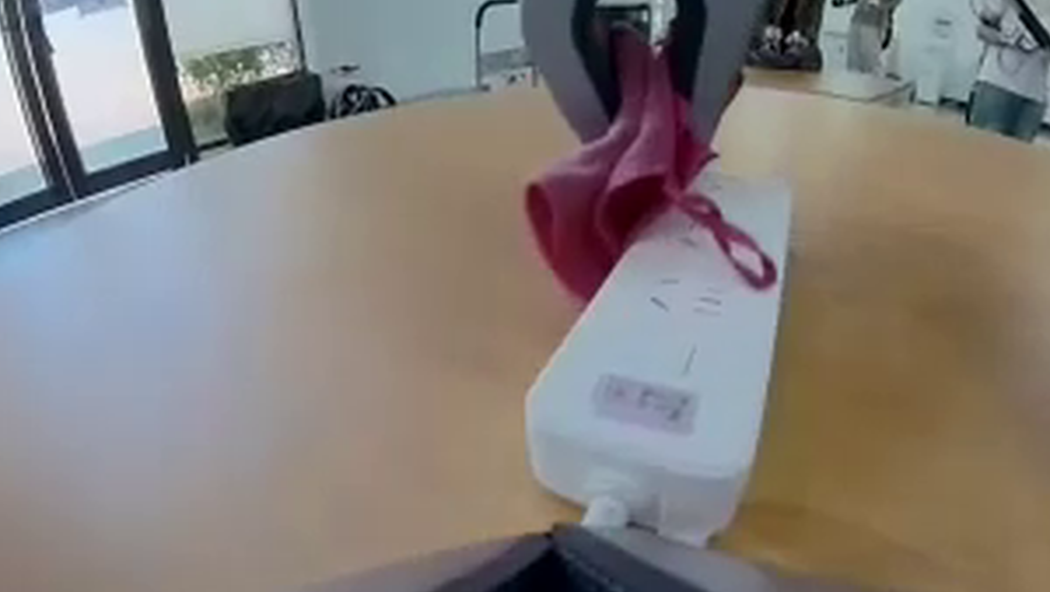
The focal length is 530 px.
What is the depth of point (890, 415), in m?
0.161
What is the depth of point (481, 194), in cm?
35.1
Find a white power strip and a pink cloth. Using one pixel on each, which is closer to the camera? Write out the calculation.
White power strip: at (642, 415), depth ≈ 12.9 cm
Pink cloth: at (617, 180), depth ≈ 18.0 cm
Compare the depths: 12.9 < 18.0
Closer to the camera: white power strip
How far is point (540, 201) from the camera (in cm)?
19.2
